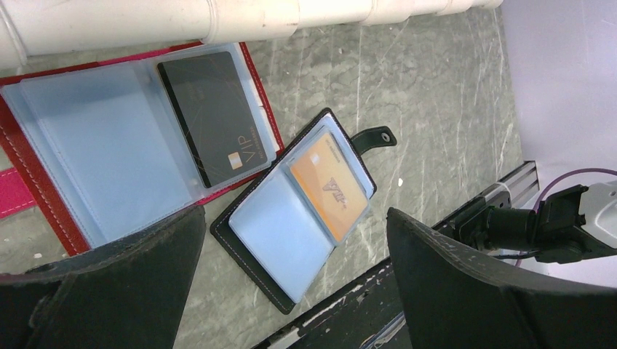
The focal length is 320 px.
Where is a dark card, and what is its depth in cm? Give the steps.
Location: (211, 116)
Edge pixels: (192, 57), (239, 173)
Span in the image = sqrt((239 - 192)^2 + (173 - 57)^2) = 125 px
Physical span ≈ 8.4 cm
Distance = focal length * physical span / span in the image = 320 * 8.4 / 125 = 21.5 cm
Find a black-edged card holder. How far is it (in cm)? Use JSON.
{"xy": [276, 233], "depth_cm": 24.6}
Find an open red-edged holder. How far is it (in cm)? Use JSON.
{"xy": [109, 153], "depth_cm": 17.8}
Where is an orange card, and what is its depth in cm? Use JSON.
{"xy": [329, 185], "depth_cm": 27.8}
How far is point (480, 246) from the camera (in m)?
0.456
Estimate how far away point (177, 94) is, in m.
0.202
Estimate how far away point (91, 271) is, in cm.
7.3
